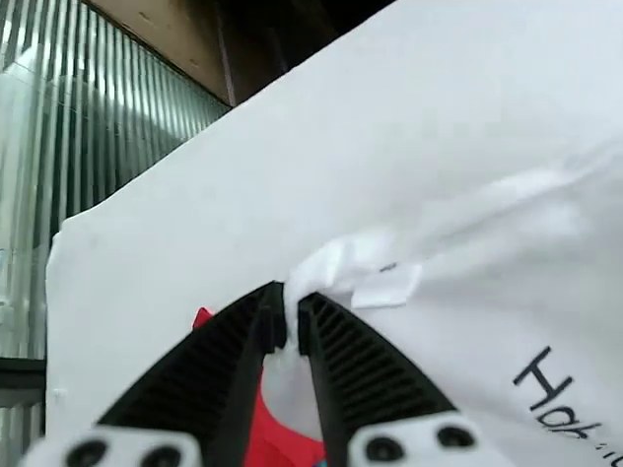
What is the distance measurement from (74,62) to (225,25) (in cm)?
67.2

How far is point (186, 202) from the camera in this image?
0.50 m

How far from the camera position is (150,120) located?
977mm

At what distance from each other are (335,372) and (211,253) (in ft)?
1.24

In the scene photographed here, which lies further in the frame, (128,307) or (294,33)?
(294,33)

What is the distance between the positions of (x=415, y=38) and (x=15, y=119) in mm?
659

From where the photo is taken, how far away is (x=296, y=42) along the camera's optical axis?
1514 mm

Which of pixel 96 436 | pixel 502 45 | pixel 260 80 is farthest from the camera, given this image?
pixel 260 80

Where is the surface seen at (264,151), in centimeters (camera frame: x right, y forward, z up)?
(-4.9, 46.5, 8.6)

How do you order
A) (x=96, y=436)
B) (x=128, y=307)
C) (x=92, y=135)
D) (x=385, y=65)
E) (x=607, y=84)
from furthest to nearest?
(x=92, y=135) → (x=128, y=307) → (x=385, y=65) → (x=607, y=84) → (x=96, y=436)

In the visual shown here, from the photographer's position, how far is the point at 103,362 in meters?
0.48

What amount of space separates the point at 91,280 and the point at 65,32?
631mm

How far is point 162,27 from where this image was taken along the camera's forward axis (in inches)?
45.31

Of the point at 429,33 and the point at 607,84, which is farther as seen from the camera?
the point at 429,33

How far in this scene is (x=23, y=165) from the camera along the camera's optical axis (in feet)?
2.28

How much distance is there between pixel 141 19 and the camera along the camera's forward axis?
1.10 metres

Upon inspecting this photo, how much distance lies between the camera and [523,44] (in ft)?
1.17

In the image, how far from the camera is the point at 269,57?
61.35 inches

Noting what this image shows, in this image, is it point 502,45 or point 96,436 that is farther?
point 502,45

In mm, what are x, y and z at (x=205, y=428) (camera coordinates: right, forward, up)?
(-19, 80, -35)

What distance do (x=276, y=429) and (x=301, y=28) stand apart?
4.872 feet

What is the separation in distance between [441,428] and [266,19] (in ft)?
5.79

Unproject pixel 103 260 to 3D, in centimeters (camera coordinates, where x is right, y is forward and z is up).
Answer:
(-25.2, 54.3, -3.3)
